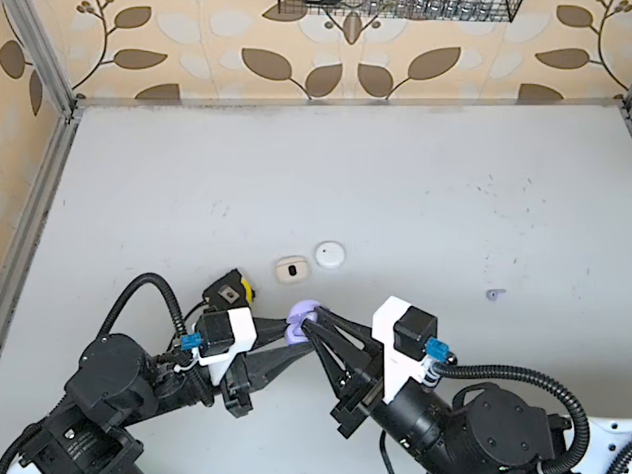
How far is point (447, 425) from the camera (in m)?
0.528
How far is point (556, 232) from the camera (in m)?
1.025
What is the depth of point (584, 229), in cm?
103.7
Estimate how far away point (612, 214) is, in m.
1.054
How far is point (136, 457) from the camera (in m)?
0.576
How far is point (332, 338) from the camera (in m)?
0.559
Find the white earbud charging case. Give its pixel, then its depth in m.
(330, 254), 0.984 m
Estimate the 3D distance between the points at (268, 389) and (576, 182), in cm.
73.9
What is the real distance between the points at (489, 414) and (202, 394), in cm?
25.1
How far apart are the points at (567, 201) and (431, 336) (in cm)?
69.5
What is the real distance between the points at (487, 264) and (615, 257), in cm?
21.6
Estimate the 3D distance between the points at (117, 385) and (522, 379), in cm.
33.0
